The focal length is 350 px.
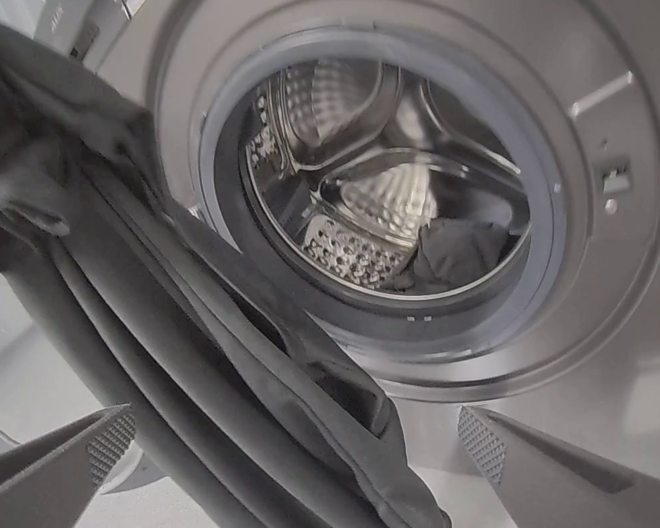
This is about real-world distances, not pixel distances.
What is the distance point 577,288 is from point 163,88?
38.6cm

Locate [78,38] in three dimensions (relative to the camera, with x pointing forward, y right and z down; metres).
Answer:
(0.248, -0.245, -0.222)

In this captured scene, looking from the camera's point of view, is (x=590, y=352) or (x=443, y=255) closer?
(x=590, y=352)

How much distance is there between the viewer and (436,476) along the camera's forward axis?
513 millimetres

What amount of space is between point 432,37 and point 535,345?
25.8cm

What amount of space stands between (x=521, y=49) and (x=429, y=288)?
0.331 m

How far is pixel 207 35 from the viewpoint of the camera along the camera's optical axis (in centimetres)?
22.6

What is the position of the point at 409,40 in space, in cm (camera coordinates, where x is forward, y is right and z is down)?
(17.8, 4.9, -12.8)

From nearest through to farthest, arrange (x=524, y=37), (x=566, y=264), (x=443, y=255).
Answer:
(x=524, y=37), (x=566, y=264), (x=443, y=255)

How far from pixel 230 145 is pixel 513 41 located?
10.02 inches

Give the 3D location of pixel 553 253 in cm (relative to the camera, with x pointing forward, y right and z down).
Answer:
(22.3, 15.5, -0.5)

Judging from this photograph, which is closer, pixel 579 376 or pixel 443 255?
pixel 579 376

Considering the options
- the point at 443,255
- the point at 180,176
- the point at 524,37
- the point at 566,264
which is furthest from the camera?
the point at 443,255

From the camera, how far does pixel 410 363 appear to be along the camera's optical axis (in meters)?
0.376

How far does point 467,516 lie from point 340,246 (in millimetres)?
486

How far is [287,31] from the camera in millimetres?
203

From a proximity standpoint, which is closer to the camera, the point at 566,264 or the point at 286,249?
the point at 566,264

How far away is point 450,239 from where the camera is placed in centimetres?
41.2

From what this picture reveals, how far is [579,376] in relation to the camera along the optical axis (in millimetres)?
274

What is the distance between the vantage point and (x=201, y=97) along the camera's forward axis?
0.882 ft

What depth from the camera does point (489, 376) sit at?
13.24 inches

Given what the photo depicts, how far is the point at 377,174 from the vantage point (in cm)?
59.4

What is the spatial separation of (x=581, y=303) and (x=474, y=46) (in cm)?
20.1
